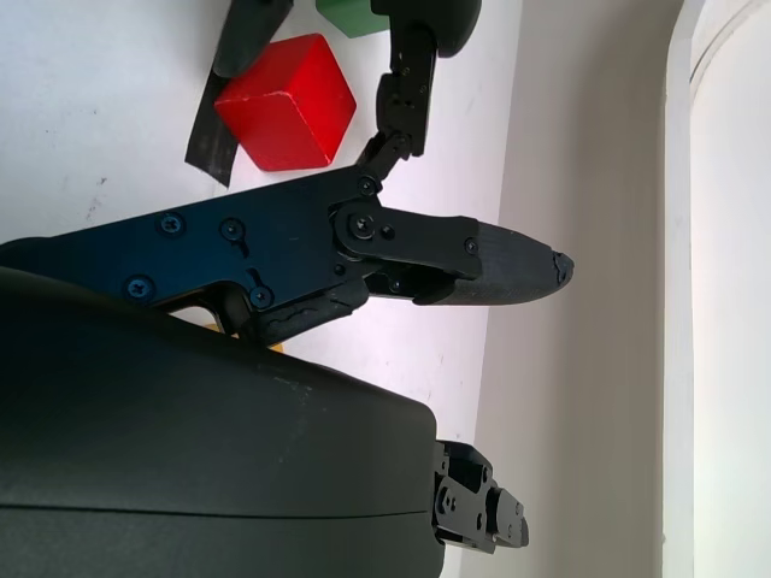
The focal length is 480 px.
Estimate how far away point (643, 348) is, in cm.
63.8
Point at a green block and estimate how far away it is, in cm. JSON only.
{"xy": [359, 23], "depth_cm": 30.9}
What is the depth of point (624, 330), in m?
0.654
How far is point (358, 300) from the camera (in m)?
0.091
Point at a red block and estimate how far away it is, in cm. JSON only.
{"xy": [287, 111], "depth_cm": 21.2}
